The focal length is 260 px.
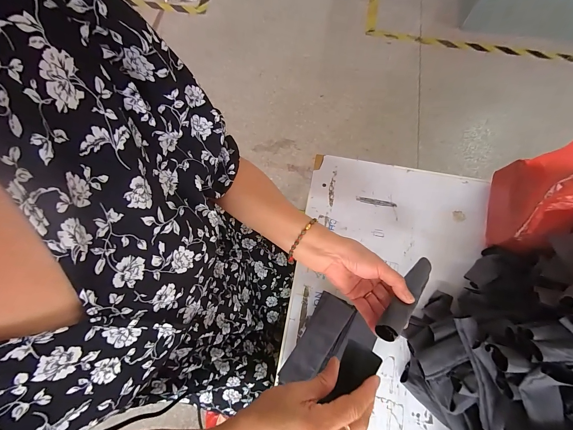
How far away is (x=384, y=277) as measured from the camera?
0.338 m

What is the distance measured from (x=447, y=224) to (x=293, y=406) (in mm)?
445

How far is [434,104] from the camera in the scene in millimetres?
1606

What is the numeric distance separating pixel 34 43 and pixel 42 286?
15.5 centimetres

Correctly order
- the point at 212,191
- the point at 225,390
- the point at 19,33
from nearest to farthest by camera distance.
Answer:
the point at 19,33, the point at 212,191, the point at 225,390

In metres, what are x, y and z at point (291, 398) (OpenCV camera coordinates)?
(0.005, 0.183, 0.258)

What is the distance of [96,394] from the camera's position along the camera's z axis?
222 mm

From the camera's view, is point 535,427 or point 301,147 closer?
point 535,427

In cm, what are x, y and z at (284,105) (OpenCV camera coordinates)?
(-1.3, -65.5, 155.2)

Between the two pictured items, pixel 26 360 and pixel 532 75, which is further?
pixel 532 75

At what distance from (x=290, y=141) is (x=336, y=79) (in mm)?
534

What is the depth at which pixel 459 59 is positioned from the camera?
5.535 feet

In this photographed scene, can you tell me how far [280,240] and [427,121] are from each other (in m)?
1.567

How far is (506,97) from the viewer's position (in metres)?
1.506

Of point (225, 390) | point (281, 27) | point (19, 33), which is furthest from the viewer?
point (281, 27)

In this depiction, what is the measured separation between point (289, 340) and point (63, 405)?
1.019 feet

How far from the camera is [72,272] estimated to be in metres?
0.186

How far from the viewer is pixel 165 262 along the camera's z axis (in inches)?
9.90

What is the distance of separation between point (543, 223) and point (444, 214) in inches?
5.64

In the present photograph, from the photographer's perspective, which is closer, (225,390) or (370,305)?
(370,305)

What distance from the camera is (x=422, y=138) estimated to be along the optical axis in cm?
149.4

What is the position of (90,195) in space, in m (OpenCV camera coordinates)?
(-0.148, -0.015, 0.195)

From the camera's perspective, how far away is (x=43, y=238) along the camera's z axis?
16.8 centimetres
